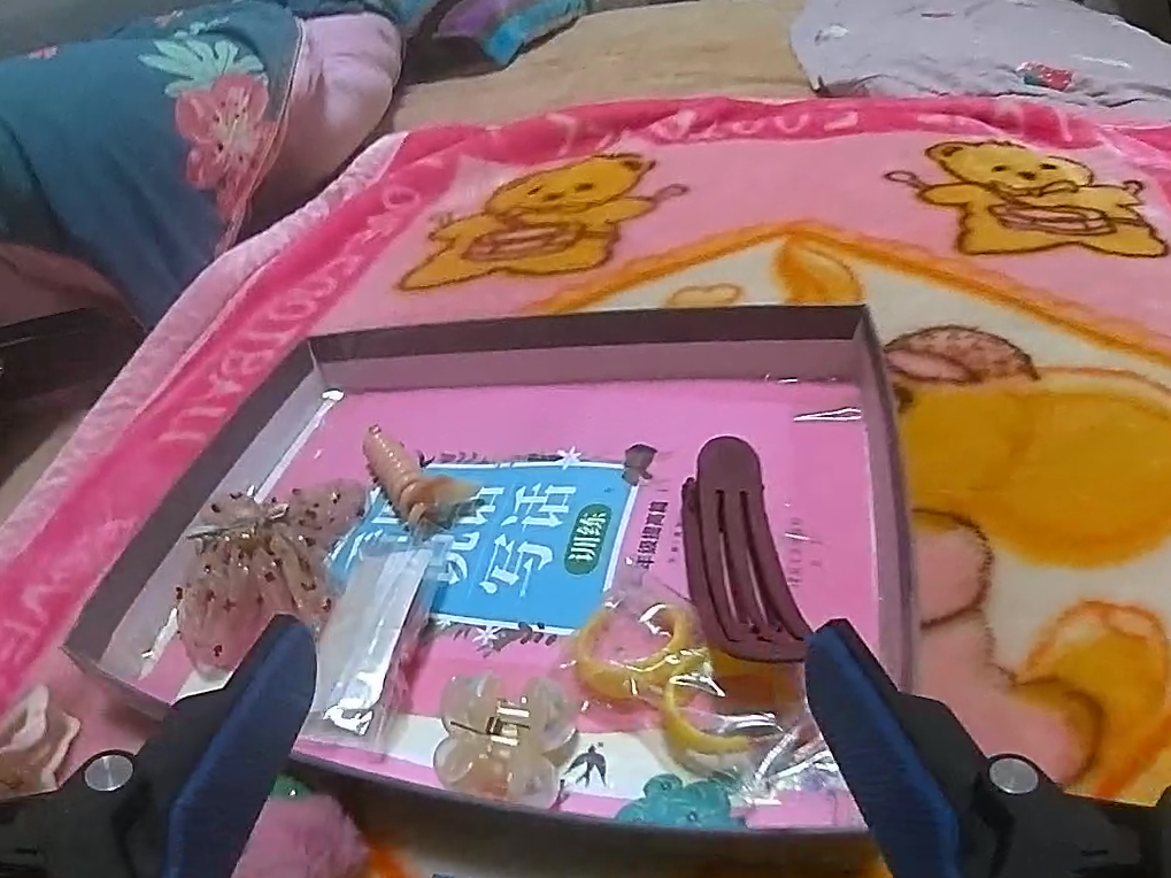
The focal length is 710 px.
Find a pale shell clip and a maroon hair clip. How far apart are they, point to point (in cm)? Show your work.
Pale shell clip: pixel (22, 740), depth ≈ 21.4 cm
Maroon hair clip: pixel (740, 562), depth ≈ 22.3 cm
Difference in the image plane ≈ 30.0 cm
Depth difference = 22.3 − 21.4 = 0.9 cm
Total distance = √(difference in the image plane² + depth difference²) = √(30.0² + 0.9²) = 30.0 cm
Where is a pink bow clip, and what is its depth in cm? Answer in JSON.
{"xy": [257, 568], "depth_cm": 26.0}
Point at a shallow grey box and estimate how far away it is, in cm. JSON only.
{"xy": [890, 424], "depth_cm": 23.4}
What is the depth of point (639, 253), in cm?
43.8
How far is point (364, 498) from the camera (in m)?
0.32
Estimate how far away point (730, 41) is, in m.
0.95
